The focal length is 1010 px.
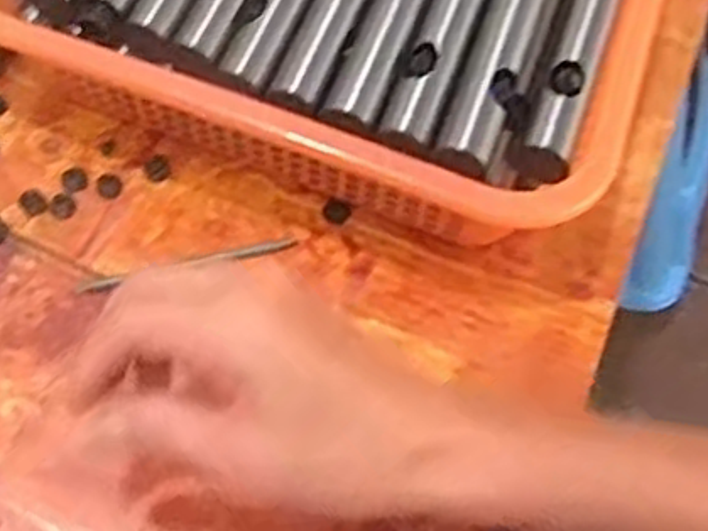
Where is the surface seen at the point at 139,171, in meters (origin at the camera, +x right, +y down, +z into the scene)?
(-0.120, -0.052, 0.545)

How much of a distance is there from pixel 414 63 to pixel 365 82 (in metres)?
0.03

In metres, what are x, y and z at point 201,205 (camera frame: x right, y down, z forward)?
(-0.085, -0.033, 0.545)

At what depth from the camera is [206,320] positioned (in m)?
0.35

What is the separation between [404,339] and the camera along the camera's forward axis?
0.52 meters

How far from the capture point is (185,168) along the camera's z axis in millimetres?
552

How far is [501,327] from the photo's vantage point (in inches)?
20.95

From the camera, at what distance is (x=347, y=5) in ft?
1.64

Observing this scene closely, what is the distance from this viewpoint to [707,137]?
1179 millimetres

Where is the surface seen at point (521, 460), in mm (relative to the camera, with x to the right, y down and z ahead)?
(54, 65, 375)

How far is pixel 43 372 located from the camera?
0.49 m

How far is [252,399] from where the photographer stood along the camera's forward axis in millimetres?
350

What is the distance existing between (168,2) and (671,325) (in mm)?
970

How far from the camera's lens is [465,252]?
55.4cm

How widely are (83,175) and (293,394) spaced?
0.25m
